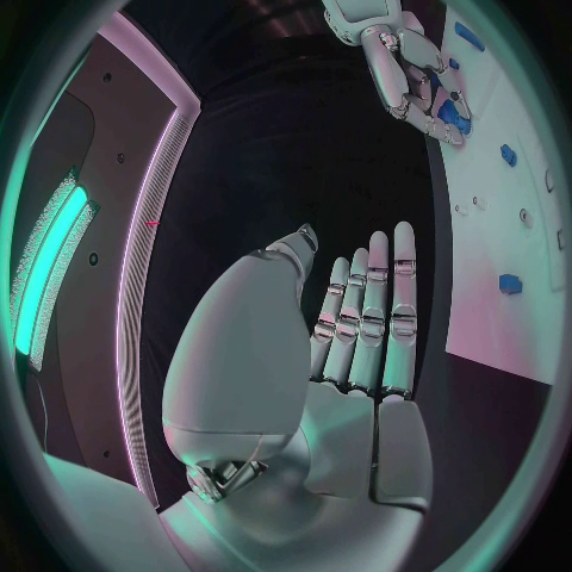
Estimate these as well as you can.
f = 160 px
how far away is the surface at (391,130) from the surface at (344,147)
(Unit: metres)
0.275

Work out how far the surface at (194,267) is from the camera's viewpoint. (Unit: metres)
0.825

what is distance of the surface at (227,168) to the camera
(Unit: metres)
0.849

